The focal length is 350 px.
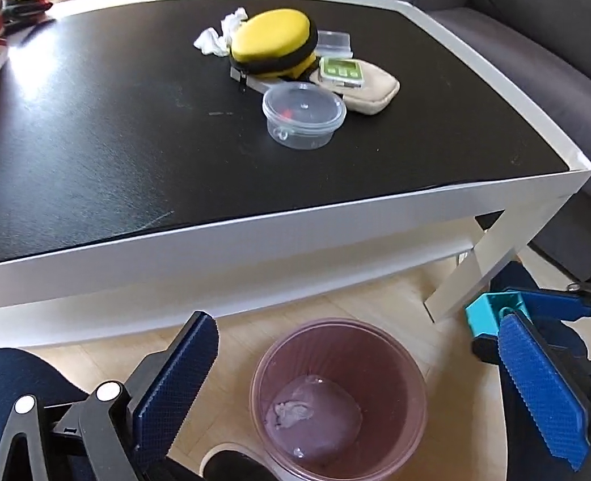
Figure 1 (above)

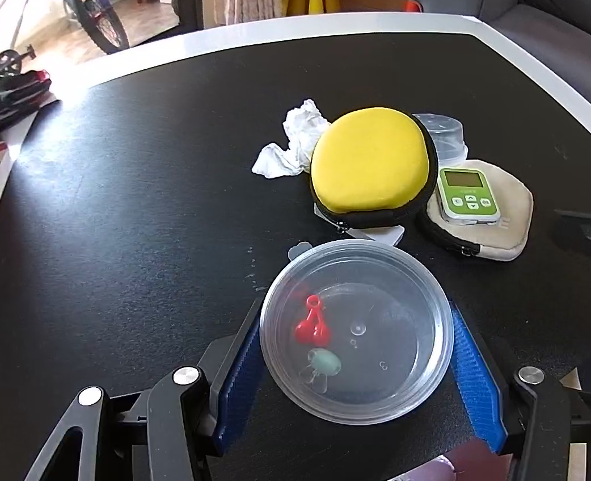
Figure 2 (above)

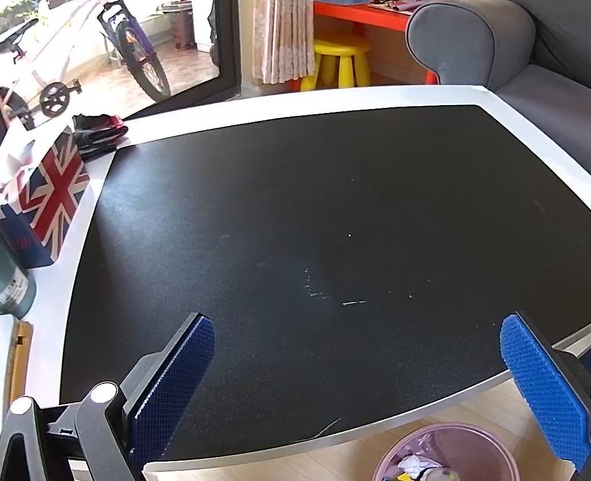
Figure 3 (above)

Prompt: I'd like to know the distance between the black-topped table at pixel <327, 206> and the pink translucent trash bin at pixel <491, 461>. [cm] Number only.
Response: 45.3

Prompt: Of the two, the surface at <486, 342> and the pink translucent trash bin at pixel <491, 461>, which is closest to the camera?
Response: surface at <486, 342>

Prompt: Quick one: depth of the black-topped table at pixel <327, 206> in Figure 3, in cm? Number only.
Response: 37.4

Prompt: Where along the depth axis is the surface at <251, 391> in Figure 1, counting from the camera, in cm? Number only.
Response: 36.2

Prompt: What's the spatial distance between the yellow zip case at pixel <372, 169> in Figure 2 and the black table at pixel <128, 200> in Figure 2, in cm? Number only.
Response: 17.8

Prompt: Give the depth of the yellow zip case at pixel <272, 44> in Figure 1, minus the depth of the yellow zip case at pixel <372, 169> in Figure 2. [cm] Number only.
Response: 6.2

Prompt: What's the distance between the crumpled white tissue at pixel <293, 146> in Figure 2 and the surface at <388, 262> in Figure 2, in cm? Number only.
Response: 13.5

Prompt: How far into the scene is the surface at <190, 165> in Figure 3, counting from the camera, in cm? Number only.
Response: 44.3

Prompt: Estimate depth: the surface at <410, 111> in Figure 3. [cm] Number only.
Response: 52.9

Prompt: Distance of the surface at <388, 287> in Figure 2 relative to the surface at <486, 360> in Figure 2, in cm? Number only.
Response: 4.0

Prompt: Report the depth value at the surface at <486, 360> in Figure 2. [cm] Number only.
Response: 7.5

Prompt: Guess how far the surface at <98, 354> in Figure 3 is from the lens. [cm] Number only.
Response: 26.4

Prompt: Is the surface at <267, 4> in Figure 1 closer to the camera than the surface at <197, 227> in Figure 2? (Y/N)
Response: N.

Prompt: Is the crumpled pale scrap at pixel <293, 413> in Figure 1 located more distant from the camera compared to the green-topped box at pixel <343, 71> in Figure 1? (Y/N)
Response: Y.

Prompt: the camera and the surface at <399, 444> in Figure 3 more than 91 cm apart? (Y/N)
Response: N.

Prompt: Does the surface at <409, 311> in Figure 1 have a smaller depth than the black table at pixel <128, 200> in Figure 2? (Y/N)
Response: N.

